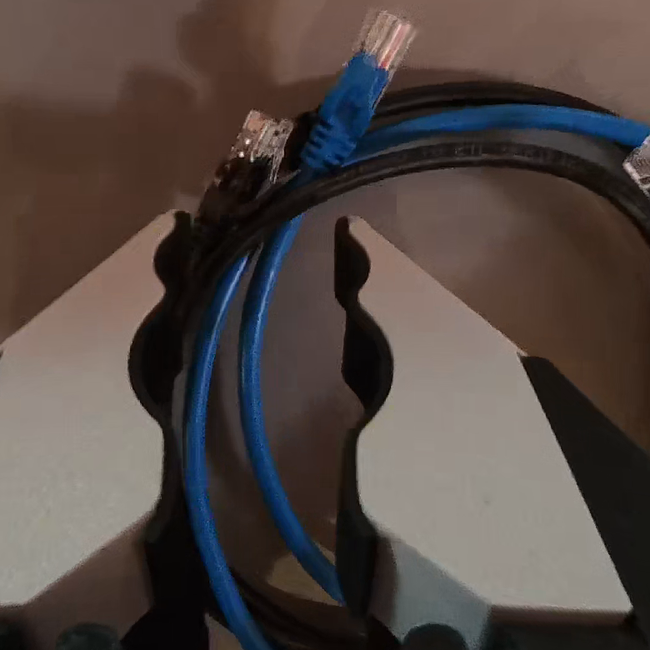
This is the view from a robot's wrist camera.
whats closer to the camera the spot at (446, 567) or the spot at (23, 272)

spot at (446, 567)

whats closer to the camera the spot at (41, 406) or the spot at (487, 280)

spot at (41, 406)

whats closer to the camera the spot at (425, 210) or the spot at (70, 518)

spot at (70, 518)

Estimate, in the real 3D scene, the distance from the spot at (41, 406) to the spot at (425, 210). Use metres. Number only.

0.126

